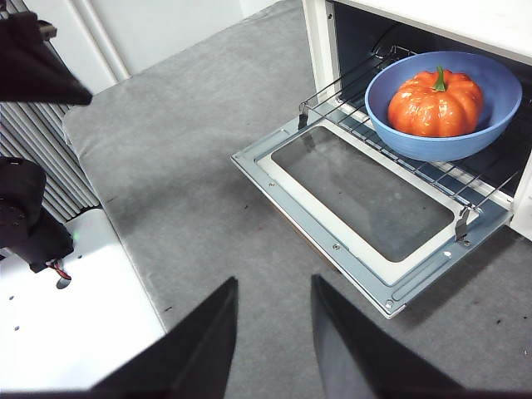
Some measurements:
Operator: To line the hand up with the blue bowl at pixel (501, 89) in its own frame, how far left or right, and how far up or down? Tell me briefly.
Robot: It's 0.202 metres to the right and 0.042 metres up.
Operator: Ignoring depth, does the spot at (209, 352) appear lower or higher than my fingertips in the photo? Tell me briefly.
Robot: The spot at (209, 352) is lower in the photo.
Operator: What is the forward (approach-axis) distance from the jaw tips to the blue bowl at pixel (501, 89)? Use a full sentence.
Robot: The along-axis distance from the fingertips to the blue bowl works out to 0.241 metres.
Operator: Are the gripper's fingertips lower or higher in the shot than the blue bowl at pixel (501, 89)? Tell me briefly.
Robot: In the shot, the gripper's fingertips appear lower than the blue bowl at pixel (501, 89).
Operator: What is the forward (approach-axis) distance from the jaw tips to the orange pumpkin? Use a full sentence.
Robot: The along-axis distance from the fingertips to the orange pumpkin works out to 0.241 metres.
